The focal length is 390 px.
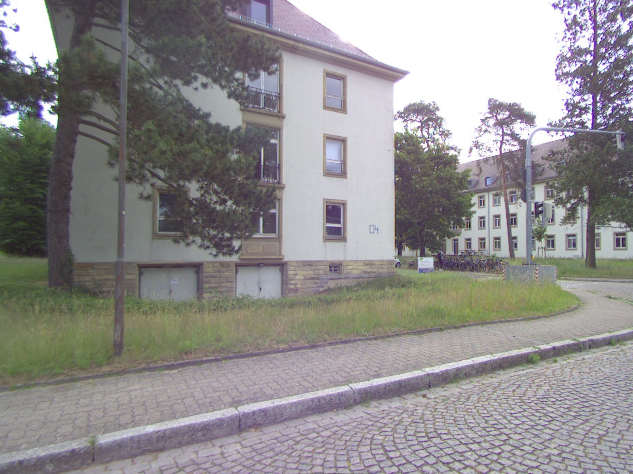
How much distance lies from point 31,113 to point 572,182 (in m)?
29.9

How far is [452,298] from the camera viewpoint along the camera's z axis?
8.54 m

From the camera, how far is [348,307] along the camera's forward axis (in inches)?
326

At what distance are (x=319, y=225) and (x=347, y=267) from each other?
9.31 ft

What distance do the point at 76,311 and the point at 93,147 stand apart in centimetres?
1162

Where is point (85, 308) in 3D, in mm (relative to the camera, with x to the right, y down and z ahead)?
(-4551, 1360, 7954)

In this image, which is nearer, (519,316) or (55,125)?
(519,316)

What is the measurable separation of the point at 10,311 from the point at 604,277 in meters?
26.6

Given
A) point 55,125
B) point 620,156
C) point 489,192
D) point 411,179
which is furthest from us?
point 489,192

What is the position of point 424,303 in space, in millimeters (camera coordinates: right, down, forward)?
(2272, 1348, 8064)

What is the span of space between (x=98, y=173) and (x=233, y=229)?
8224mm

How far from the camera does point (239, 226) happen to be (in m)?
11.7

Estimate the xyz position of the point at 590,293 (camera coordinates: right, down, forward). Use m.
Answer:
(9.78, 1.95, 13.38)

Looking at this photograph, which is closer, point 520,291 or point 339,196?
point 520,291

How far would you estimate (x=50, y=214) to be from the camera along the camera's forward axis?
40.4ft

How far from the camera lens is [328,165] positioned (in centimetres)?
2498

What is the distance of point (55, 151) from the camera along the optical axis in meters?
12.3

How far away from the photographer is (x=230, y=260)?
61.5 feet

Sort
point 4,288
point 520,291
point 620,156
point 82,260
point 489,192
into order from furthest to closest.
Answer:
point 489,192, point 620,156, point 82,260, point 4,288, point 520,291

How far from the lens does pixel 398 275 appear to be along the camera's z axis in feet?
69.8

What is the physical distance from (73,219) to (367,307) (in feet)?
43.8

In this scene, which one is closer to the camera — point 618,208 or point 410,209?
point 618,208

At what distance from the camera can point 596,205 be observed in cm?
2369
